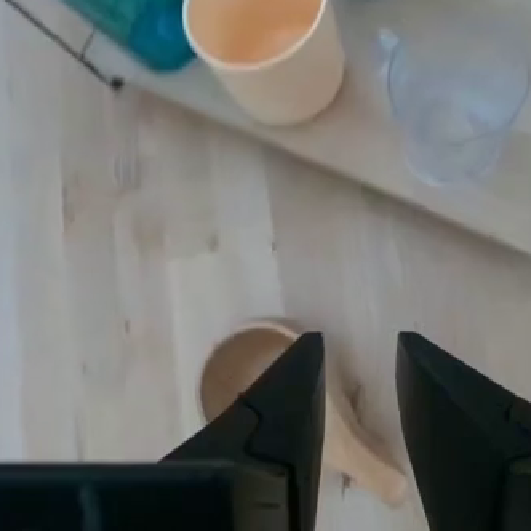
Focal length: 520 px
If the image gets a direction arrow showing which way the gripper must move to reach the mug at pixel column 258, row 18, does it point left or right?
left

Nudging the mug at pixel column 258, row 18 sideways with fingers on its left side in the camera's view: toward the gripper or away from the gripper?
toward the gripper

